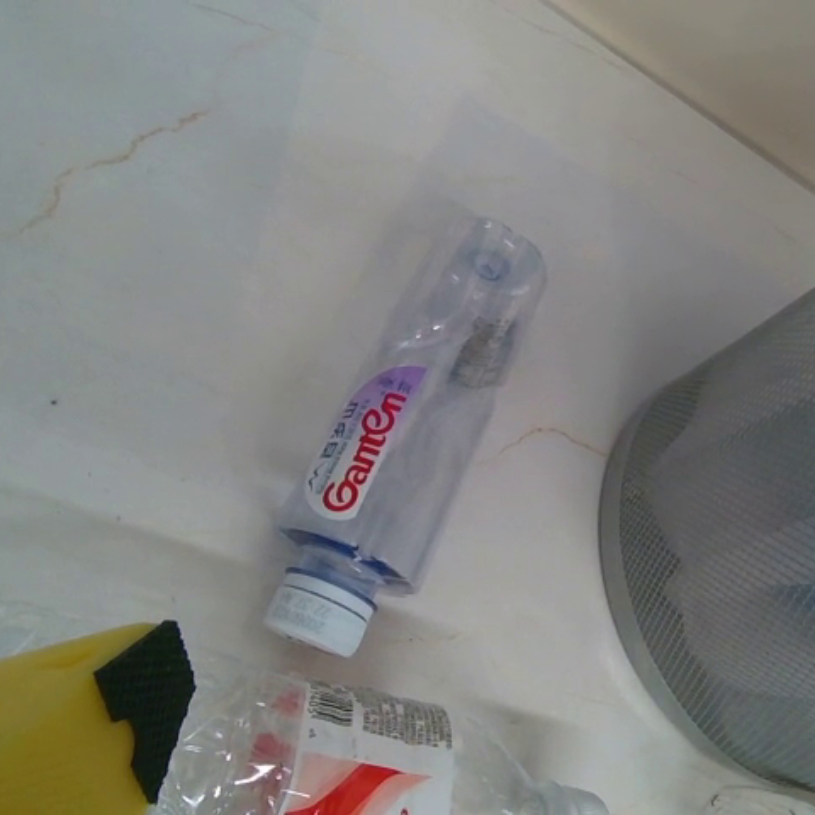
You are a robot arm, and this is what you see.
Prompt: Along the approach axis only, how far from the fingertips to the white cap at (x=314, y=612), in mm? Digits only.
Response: 91

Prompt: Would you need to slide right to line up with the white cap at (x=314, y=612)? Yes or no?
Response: No

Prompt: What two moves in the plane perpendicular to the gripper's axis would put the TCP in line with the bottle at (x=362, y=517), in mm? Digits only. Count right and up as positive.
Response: (-47, -53)

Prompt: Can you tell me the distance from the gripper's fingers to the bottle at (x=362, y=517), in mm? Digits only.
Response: 129

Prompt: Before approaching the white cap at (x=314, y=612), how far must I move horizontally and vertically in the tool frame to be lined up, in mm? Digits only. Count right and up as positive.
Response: (-61, -77)

